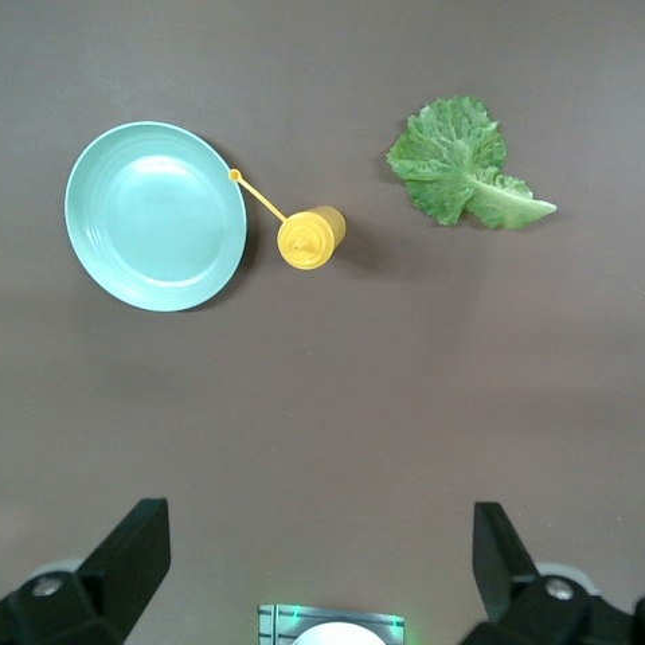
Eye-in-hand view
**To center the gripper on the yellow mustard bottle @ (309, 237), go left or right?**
left

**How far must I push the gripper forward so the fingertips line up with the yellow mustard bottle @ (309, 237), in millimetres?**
269 millimetres in the pointing direction.

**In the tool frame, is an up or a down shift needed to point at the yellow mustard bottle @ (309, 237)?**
In the gripper frame, pointing straight at the yellow mustard bottle @ (309, 237) requires the gripper to move up.

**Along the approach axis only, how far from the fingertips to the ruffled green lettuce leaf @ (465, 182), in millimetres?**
Around 383 millimetres forward.

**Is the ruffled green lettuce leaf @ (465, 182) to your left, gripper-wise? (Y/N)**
N.

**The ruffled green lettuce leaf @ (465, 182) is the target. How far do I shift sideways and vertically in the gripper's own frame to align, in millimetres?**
Move the gripper 121 millimetres right and 161 millimetres up.

